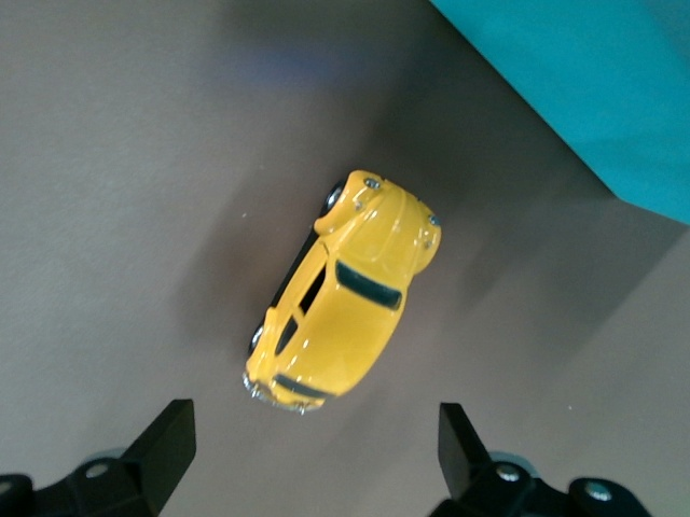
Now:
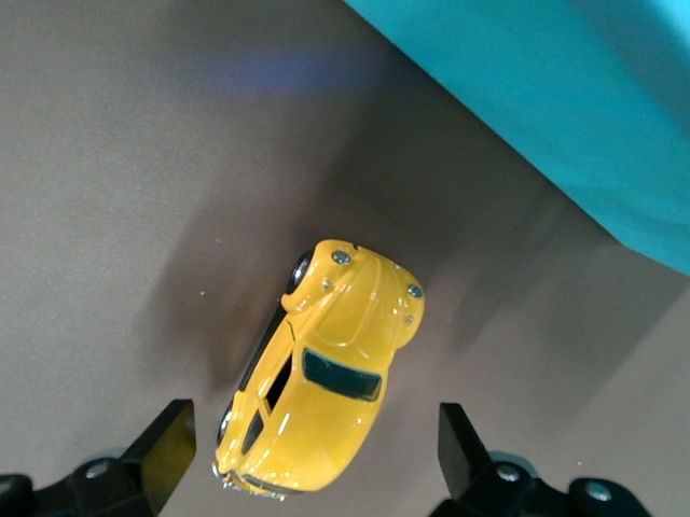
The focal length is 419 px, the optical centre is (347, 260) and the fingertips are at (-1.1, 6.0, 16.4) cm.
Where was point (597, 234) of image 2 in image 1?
[600, 191]
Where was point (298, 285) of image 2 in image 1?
[330, 210]
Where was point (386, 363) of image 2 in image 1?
[406, 282]
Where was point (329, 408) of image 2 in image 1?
[356, 313]
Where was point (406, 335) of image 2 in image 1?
[425, 259]
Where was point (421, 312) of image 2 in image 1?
[437, 240]
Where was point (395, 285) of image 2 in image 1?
[417, 213]
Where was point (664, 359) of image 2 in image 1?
[652, 313]
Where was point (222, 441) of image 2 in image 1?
[254, 352]
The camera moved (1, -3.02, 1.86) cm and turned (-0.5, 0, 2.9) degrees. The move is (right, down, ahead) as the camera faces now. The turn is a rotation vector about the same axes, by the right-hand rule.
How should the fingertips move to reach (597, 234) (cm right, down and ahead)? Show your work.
Same point in image 1: (600, 191)
Lens distortion: small
With the camera's turn undone = (600, 191) rotated by (0.5, 0, -2.9) degrees = (596, 174)
Disparity in y = 174 - 234 = -60 px
Pixels from centre = 174 - 260 = -86 px
Depth = (focal length × move down - pixels from centre × move ahead) / disparity = (419 × (-3.02) - (-86) × 1.86) / (-60) = (-1265.38 - (-159.96)) / (-60) = -1105.42 / (-60) = 18.4 cm
Right of the camera ≈ 11.1 cm
Down from the camera ≈ -1.2 cm
Offset = (right, down, depth) - fingertips = (11.1, -1.2, 18.4) - (-1.1, 6.0, 16.4) = (12.2, -7.2, 2.0) cm
Would the fingertips close on that exact spot? no
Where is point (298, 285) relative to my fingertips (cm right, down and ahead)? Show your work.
Same point in image 1: (330, 210)
Lens distortion: small
With the camera's turn undone = (330, 210) rotated by (0.5, 0, -2.9) degrees = (327, 207)
Disparity in y = 207 - 285 = -78 px
Pixels from centre = 207 - 260 = -53 px
Depth = (focal length × move down - pixels from centre × move ahead) / disparity = (419 × (-3.02) - (-53) × 1.86) / (-78) = (-1265.38 - (-98.58)) / (-78) = -1166.8 / (-78) = 15.0 cm
Right of the camera = (x - centre x) × depth / focal length = (298 - 347) × 15.0 / 419 = -1.8 cm
Down from the camera = (y - centre y) × depth / focal length = (285 - 260) × 15.0 / 419 = 0.9 cm
Offset = (right, down, depth) - fingertips = (-1.8, 0.9, 15.0) - (-1.1, 6.0, 16.4) = (-0.7, -5.1, -1.4) cm
Would the fingertips close on that exact spot? no
